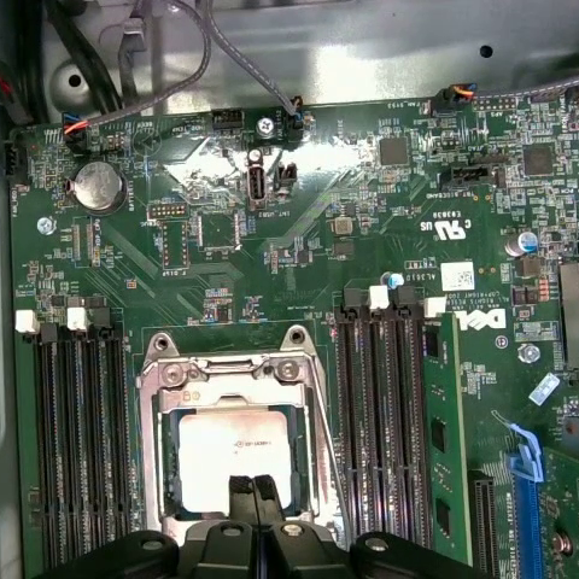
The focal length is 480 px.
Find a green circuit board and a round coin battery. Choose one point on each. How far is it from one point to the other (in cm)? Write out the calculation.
Green circuit board: pixel (221, 258), depth: about 19.8 cm
Round coin battery: pixel (98, 186), depth: about 19.5 cm
Difference in the image plane: about 5.8 cm
Depth difference = 19.8 - 19.5 = 0.3 cm
Straight-line distance = sqrt(difference in the image plane^2 + depth difference^2) = sqrt(5.8^2 + 0.3^2) = 5.8 cm
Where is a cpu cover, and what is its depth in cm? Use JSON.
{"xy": [151, 404], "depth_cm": 19.5}
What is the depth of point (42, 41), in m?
0.222
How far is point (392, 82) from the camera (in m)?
0.211
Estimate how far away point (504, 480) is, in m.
0.189
